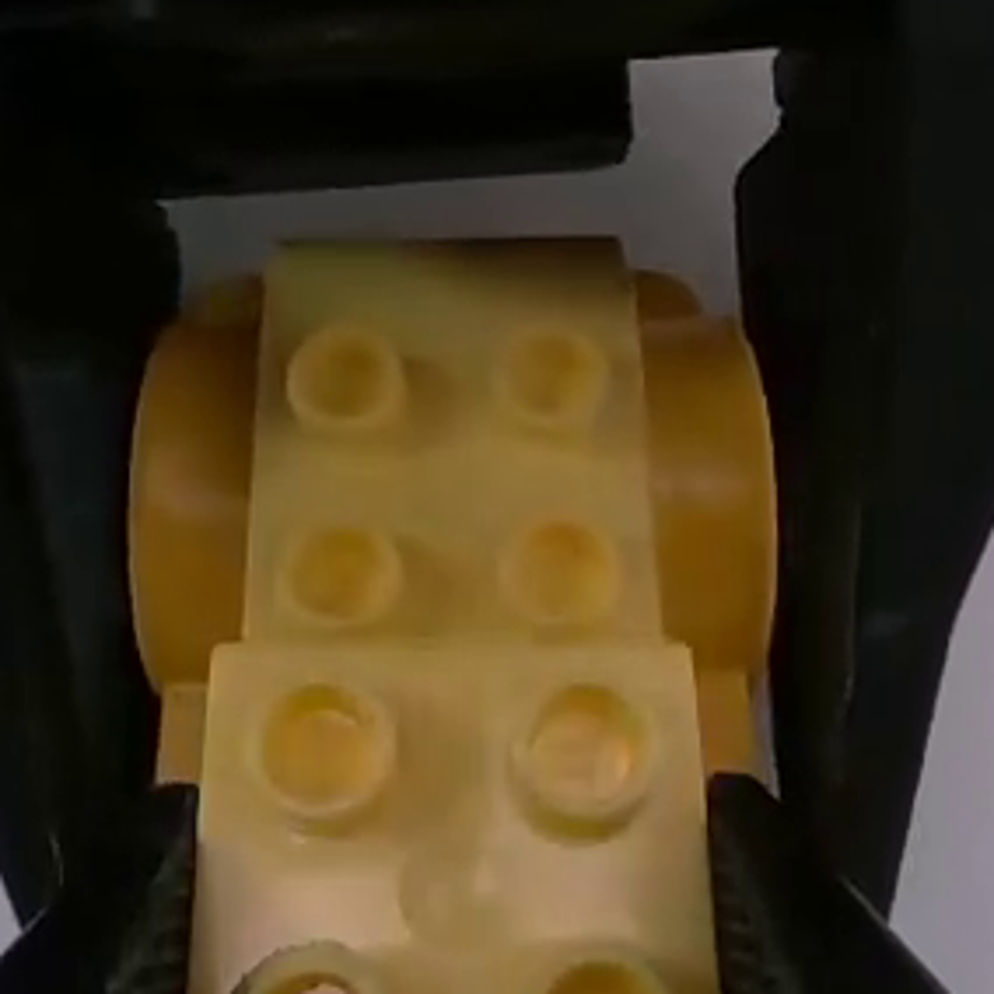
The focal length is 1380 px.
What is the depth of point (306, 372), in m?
0.103
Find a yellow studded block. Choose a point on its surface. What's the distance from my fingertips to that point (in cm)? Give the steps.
Where the fingertips would meet: at (462, 859), depth ≈ 9.5 cm
Yellow studded block: at (453, 925), depth ≈ 8.3 cm
Ahead = object depth − fingertip depth = 8.3 − 9.5 = -1.2 cm
Right of the fingertips ≈ -0.1 cm
Down from the fingertips ≈ 0.0 cm
Total distance = √(ahead² + right² + down²) = √((-1.2)² + (-0.1)² + 0.0²) = 1.2 cm
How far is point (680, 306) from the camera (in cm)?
11.5
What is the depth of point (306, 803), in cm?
8.4
